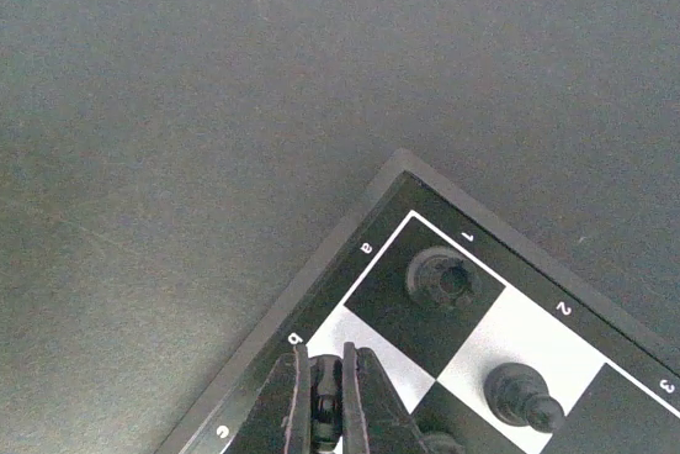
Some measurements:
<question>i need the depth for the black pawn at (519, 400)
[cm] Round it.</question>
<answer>It's about 11cm away.</answer>
